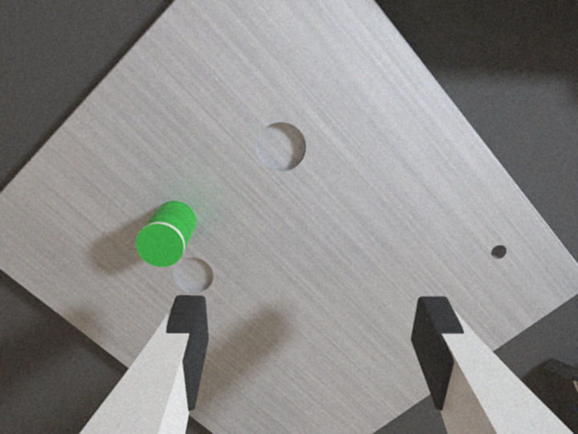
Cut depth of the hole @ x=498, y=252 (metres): 0.005
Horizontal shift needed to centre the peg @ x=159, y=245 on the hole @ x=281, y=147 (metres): 0.048
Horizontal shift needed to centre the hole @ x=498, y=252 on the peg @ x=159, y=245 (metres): 0.125
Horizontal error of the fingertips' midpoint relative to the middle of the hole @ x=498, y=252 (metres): 0.076
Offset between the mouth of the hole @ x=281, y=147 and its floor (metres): 0.005
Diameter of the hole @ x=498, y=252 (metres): 0.006
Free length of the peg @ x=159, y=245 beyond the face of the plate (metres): 0.023
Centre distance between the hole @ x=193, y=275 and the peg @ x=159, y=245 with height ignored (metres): 0.024
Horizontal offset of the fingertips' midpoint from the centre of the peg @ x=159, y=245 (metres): 0.051
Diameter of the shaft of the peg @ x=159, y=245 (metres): 0.016
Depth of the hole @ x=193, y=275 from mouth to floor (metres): 0.003
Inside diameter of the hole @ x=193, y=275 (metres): 0.016
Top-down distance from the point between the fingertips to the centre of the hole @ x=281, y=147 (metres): 0.043
